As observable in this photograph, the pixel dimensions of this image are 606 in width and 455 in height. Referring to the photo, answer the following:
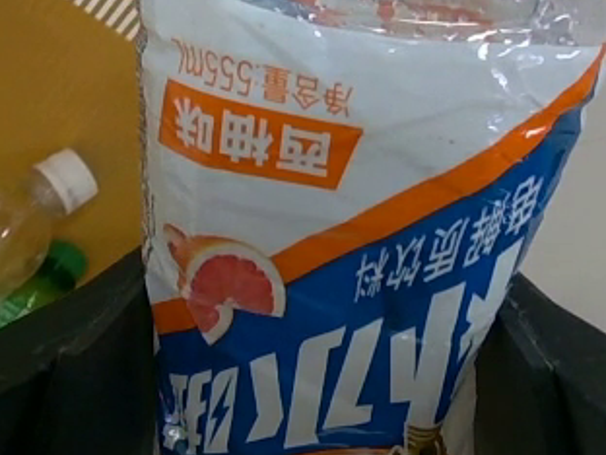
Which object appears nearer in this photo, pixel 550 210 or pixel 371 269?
pixel 371 269

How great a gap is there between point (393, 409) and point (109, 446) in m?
0.038

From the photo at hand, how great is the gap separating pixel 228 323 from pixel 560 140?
0.159 feet

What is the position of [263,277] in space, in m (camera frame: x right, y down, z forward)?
(-0.005, 0.006, 0.097)

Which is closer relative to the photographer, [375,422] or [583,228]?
[375,422]

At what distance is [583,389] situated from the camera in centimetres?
7.5

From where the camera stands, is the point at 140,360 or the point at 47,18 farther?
the point at 47,18

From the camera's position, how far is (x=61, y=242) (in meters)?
0.463

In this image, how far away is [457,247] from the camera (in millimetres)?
94

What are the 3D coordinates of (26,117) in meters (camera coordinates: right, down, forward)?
(-0.144, -0.058, 0.406)

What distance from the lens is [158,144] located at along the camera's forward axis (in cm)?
9.4

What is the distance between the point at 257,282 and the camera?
0.098 meters

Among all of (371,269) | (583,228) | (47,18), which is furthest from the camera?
(583,228)

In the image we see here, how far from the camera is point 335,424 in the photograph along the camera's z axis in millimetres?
110

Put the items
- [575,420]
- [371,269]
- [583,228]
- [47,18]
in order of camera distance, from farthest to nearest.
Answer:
[583,228] > [47,18] > [371,269] > [575,420]

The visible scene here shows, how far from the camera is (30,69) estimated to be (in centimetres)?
38.1

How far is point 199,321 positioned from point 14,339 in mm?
23

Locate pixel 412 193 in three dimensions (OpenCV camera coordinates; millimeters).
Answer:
(13, -4, 89)

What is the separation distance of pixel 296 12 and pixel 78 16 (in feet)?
0.977

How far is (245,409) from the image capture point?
110 mm

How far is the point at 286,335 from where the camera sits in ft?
0.333

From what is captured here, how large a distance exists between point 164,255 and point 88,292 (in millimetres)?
16

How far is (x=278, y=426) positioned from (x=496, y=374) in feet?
0.104
